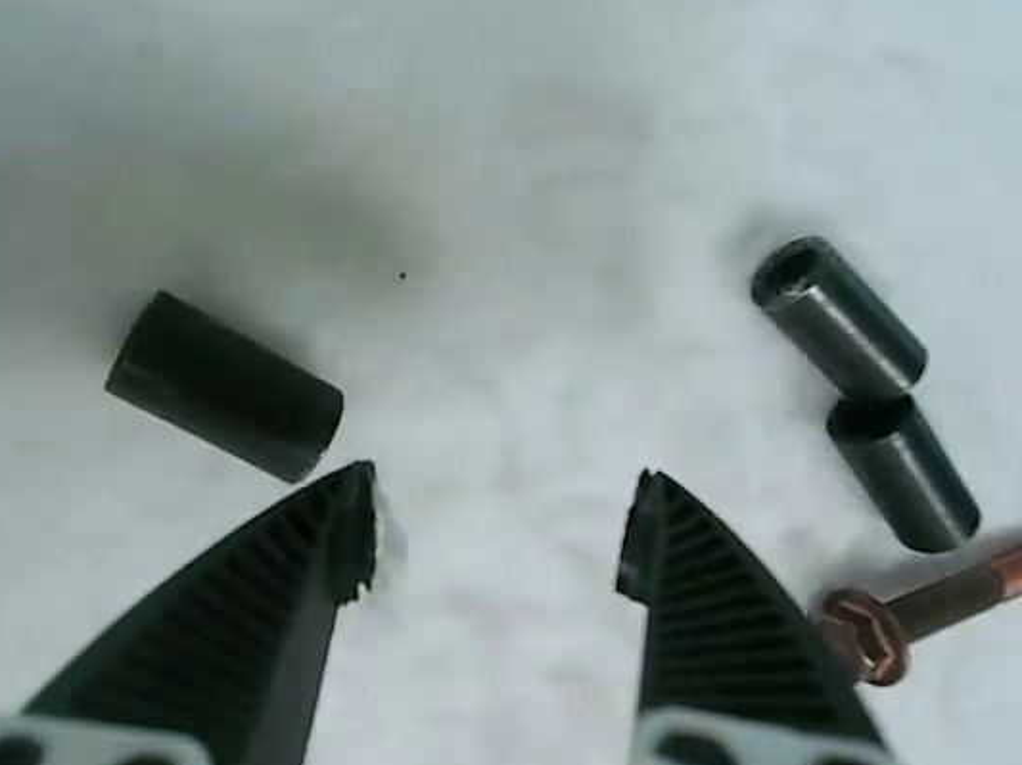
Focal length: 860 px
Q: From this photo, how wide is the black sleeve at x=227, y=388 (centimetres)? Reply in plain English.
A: Side to side, the width of the black sleeve at x=227, y=388 is about 1.7 centimetres.
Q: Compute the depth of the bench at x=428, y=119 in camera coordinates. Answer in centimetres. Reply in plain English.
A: Along the camera's viewing axis, the bench at x=428, y=119 is 14.6 centimetres out.
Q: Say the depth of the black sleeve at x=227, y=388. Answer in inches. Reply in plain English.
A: Relative to the camera, the black sleeve at x=227, y=388 sits at a depth of 5.0 inches.
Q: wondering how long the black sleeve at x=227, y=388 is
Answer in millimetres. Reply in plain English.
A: In the real world, the longest dimension of the black sleeve at x=227, y=388 is about 33 millimetres.
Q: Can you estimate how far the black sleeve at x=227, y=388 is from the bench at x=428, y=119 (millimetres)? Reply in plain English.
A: The bench at x=428, y=119 and the black sleeve at x=227, y=388 are 57 millimetres apart.
